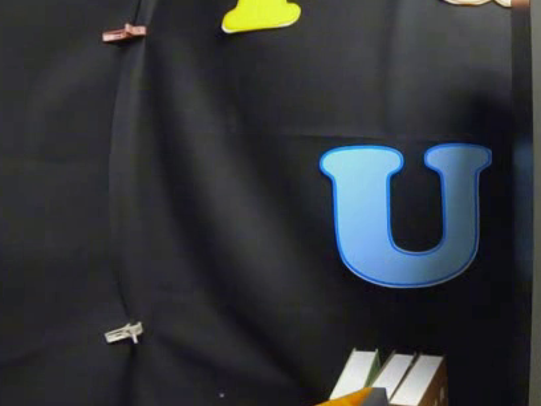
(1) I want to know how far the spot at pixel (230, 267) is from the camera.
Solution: 35.1 inches
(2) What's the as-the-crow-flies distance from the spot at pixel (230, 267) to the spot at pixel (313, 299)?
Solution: 7.5 inches
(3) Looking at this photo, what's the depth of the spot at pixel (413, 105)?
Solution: 29.9 inches
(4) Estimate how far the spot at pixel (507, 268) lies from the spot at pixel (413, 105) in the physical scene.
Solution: 16.1 inches
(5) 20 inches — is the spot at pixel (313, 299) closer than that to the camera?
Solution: no
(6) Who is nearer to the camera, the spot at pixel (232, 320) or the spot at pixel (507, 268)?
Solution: the spot at pixel (507, 268)
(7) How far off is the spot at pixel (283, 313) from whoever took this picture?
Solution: 34.5 inches
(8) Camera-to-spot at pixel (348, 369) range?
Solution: 23.4 inches
